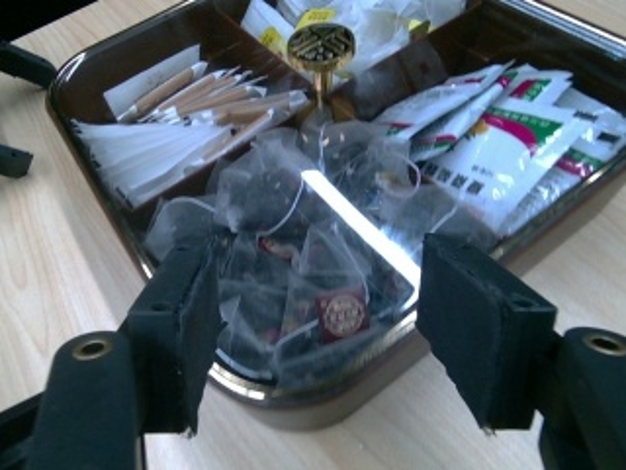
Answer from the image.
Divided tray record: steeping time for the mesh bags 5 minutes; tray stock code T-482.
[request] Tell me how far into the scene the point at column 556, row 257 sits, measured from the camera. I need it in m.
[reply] The point at column 556, row 257 sits about 0.230 meters away.
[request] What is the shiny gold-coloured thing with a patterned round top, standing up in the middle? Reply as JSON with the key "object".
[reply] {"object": "knob"}
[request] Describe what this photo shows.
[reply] A dark, gold-rimmed tray divided into compartments sits on a light wood surface. Its compartments hold mesh bags with strings, thin paper-wrapped packets and printed sachets, with a gold-coloured knob in the middle. The black jaws of a gripper reach in from the bottom of the view.
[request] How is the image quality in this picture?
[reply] The image is somewhat soft and grainy, with a bright streak of glare over the front compartment.
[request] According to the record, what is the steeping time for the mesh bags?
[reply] The steeping time for the mesh bags is 5 minutes.
